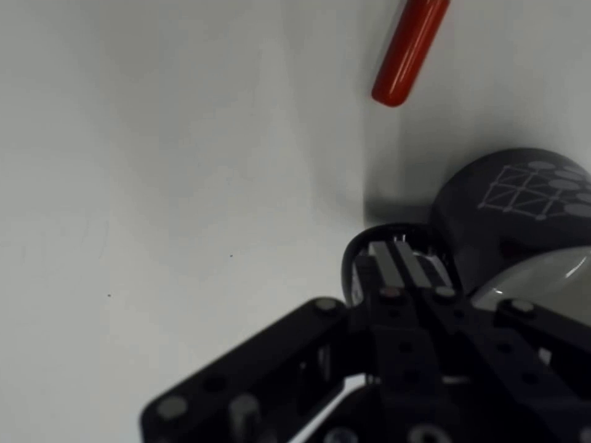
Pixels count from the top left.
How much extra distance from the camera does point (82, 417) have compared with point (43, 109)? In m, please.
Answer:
Approximately 0.115 m.
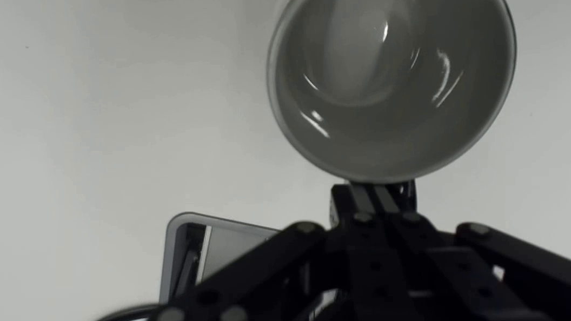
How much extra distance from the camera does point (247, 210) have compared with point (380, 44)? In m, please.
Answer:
Approximately 0.058 m.
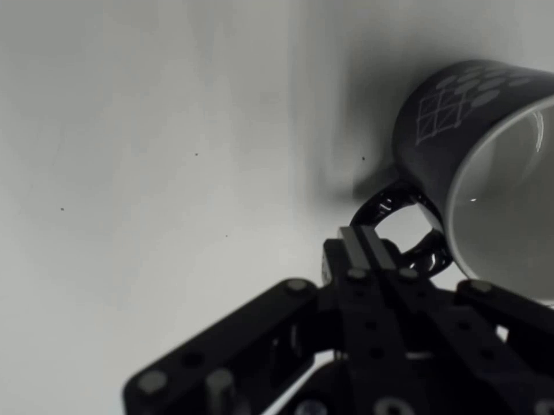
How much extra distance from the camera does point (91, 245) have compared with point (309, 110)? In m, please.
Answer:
Approximately 0.047 m.
